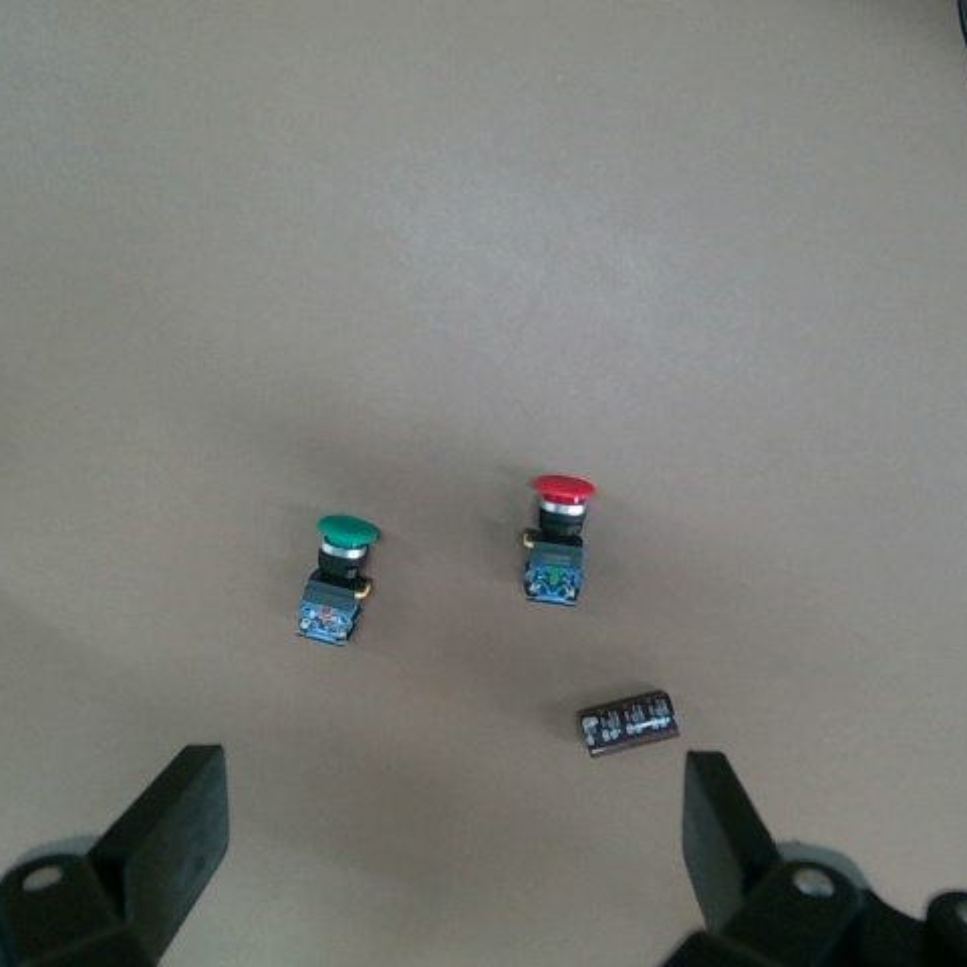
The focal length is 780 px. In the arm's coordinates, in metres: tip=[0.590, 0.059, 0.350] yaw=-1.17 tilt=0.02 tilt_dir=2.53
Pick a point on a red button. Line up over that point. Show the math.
Red button: pixel (557, 488)
Going straight down, the gripper lands at: (504, 508)
Gap right in the picture ≈ 0.034 m
Gap up in the picture ≈ 0.016 m
Picture right, in the arm's axes = (cos(yaw), sin(yaw)) = (cos(-1.17), sin(-1.17)) = (0.390, -0.921)
Picture up, in the arm's axes = (-sin(yaw), cos(yaw)) = (0.921, 0.390)
Move = gap right · picture right + gap up · picture up = 0.034 · (0.390, -0.921) + 0.016 · (0.921, 0.390) = (0.028, -0.025) m
New position = tip + move = (0.590, 0.059) + (0.028, -0.025) = (0.618, 0.034) m
Distance to move = √(0.028² + (-0.025)²) = 0.038 m
Lined up before the move (within 0.02 m)? 0.038 ≥ 0.02, so no
